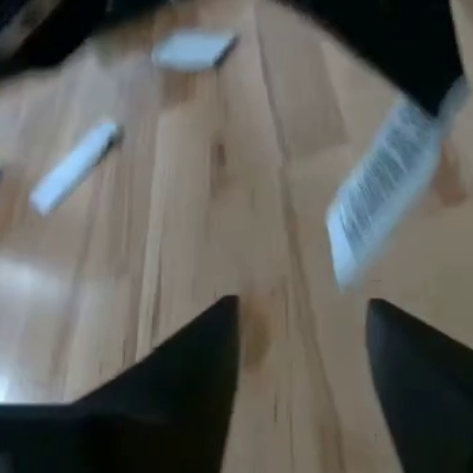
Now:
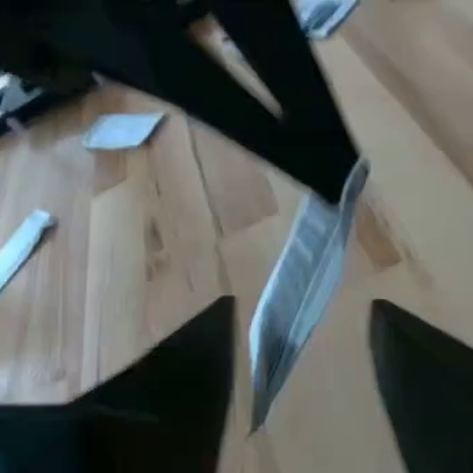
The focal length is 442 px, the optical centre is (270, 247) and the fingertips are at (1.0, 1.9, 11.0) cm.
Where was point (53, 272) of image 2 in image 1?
[119, 180]
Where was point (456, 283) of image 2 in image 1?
out of view
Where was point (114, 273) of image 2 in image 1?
[179, 186]
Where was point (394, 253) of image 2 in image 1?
[461, 190]
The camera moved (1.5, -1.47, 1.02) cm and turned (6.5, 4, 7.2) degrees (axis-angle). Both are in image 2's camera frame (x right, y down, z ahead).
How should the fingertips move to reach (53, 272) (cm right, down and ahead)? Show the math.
In image 1: (119, 180)
Lens distortion: small
With the camera's turn undone = (119, 180) rotated by (-6.5, -4, -7.2) degrees = (81, 251)
Shift in x = 81 - 53 = 28 px
Pixels from centre = 81 - 270 = -189 px
Depth = (focal length * move right - pixels from centre * move ahead) / shift = (442 * 1.5 - (-189) * 1.02) / 28 = (663 - (-192.78)) / 28 = 855.78 / 28 = 30.6 cm
Right of the camera ≈ -15.2 cm
Down from the camera ≈ 1.8 cm
From the fingertips = (right, down, depth) - fingertips = (-15.2, 1.8, 30.6) - (1.0, 1.9, 11.0) = (-16.2, -0.1, 19.6) cm
Between the fingers? no
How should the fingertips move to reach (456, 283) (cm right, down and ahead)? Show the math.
In image 1: out of view, so can't triangulate
Depth ≈ 18.2 cm
Right of the camera = (x - centre x) * depth / focal length = (456 - 270) * 18.2 / 442 = 7.7 cm
Down from the camera = (y - centre y) * depth / focal length = (283 - 247) * 18.2 / 442 = 1.5 cm
From the fingertips = (right, down, depth) - fingertips = (7.7, 1.5, 18.2) - (1.0, 1.9, 11.0) = (6.7, -0.4, 7.2) cm
Between the fingers? no
